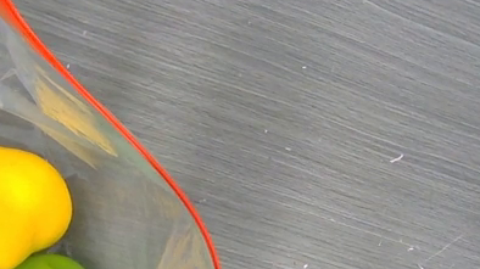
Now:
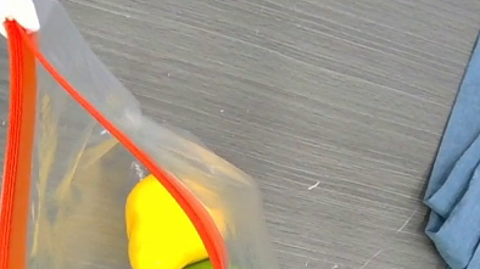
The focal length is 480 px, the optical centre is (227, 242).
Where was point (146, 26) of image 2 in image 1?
out of view
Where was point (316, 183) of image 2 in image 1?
[399, 155]
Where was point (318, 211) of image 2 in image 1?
[399, 187]
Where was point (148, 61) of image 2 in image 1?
[227, 5]
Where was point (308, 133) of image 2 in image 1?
[397, 99]
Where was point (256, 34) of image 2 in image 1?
out of view
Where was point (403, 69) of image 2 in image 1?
out of view
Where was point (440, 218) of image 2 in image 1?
out of view
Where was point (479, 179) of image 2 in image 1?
out of view
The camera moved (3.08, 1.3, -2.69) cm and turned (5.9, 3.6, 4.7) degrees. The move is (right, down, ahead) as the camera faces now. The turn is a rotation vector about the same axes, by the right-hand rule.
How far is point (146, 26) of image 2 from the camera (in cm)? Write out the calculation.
Match in image 1: out of view, so can't triangulate
Depth by eye ≈ 40.4 cm
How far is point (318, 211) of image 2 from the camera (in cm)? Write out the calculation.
Match in image 1: (399, 187)
Lens distortion: small
With the camera's turn undone = (399, 187) rotated by (-5.9, -3.6, -4.7) degrees = (362, 225)
Parallax in x = 362 − 318 = 44 px
Pixels from centre = 362 − 227 = 135 px
Depth = (focal length × move right − pixels from centre × move ahead) / parallax = (480 × 3.08 − 135 × (-2.69)) / 44 = (1478.4 − (-363.15)) / 44 = 1841.55 / 44 = 41.9 cm
